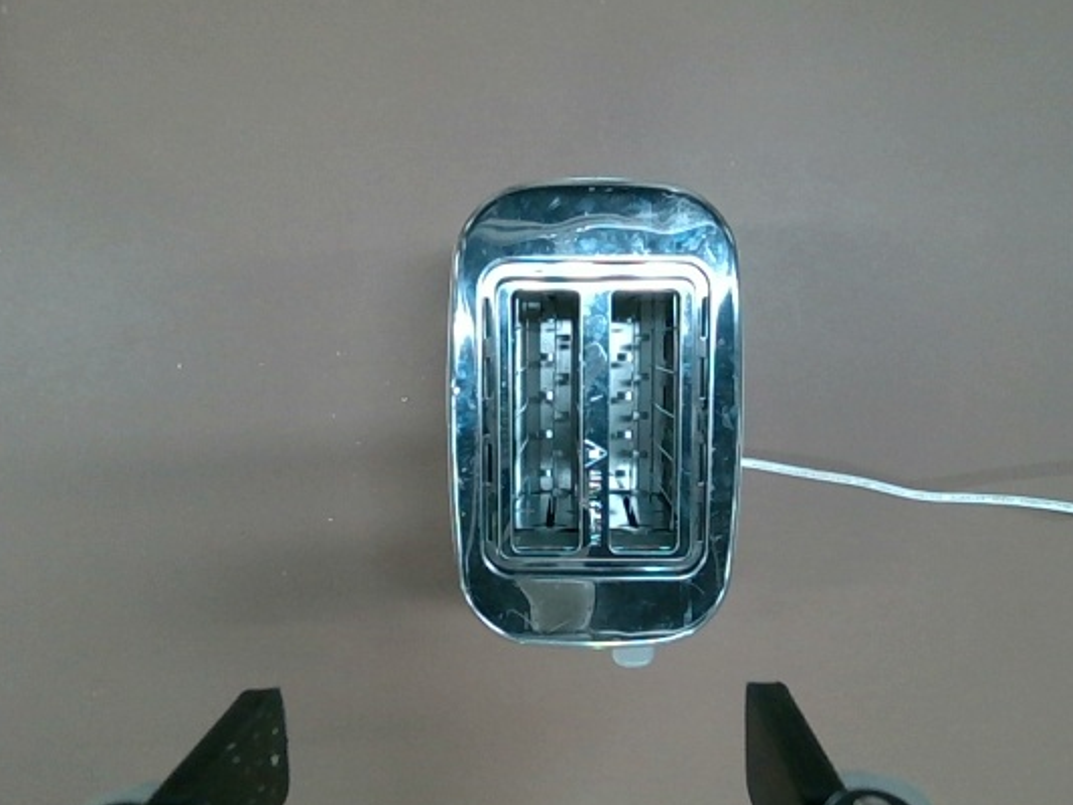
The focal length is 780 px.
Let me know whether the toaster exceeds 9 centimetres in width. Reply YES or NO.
YES
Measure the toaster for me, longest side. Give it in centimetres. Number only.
24.5
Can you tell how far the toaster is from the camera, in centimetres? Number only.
41.0
